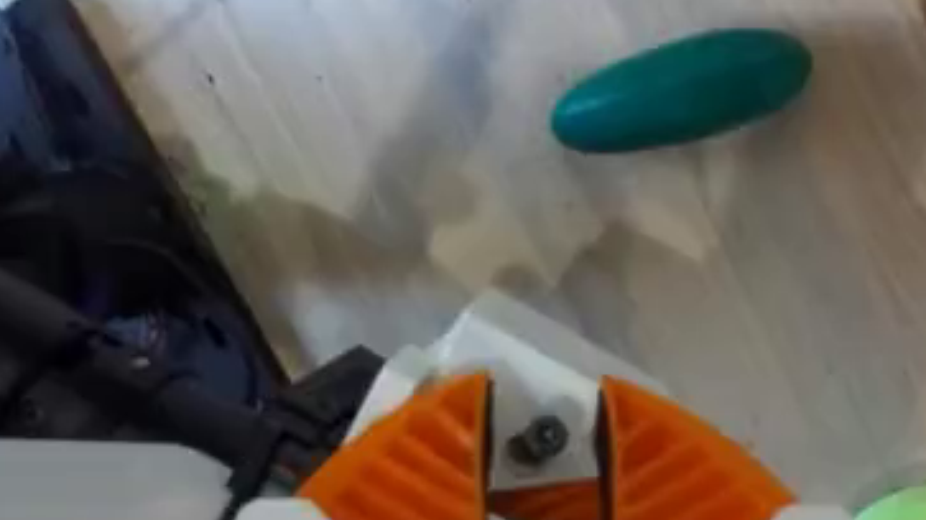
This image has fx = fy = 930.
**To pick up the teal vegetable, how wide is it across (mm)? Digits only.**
33

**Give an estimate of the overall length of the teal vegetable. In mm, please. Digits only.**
89

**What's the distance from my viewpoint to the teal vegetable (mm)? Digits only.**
307

